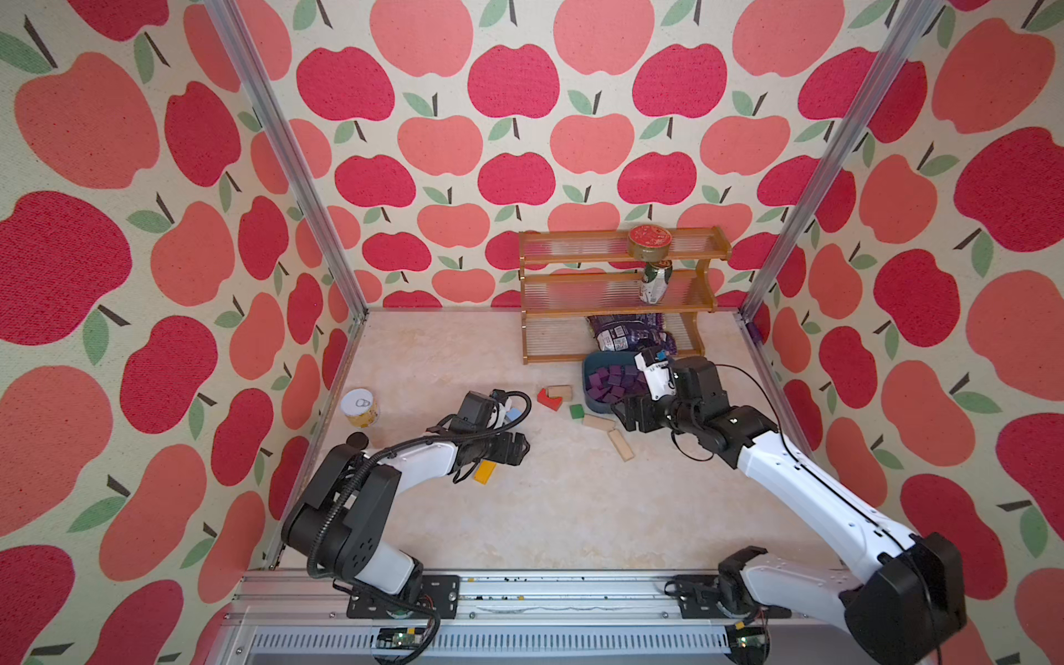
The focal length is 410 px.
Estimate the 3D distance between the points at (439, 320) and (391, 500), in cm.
78.7
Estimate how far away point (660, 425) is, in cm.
72.9
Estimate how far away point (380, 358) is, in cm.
112.6
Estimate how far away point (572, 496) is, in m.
0.88
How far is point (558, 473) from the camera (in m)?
0.91
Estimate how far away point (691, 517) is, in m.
0.85
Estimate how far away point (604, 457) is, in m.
0.94
